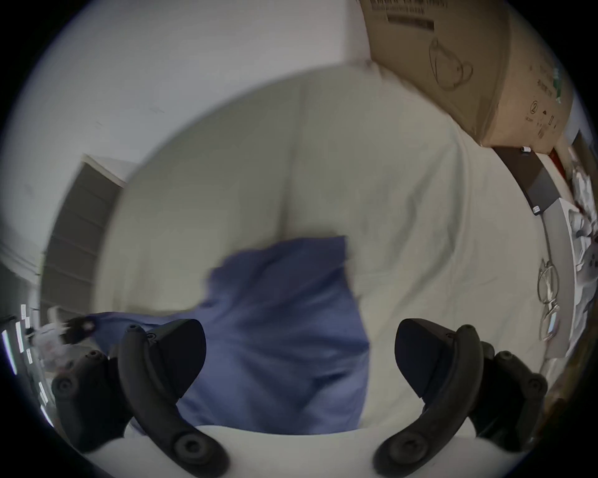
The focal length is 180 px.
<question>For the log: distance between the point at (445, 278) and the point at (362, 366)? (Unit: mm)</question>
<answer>130 mm</answer>
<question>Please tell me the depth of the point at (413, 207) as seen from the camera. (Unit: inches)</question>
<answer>7.3 in</answer>
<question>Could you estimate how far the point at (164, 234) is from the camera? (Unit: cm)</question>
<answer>30.6 cm</answer>
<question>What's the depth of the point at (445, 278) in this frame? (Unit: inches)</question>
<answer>5.9 in</answer>
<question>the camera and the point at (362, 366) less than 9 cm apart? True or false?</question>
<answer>False</answer>
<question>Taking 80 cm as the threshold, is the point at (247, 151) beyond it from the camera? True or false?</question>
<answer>False</answer>
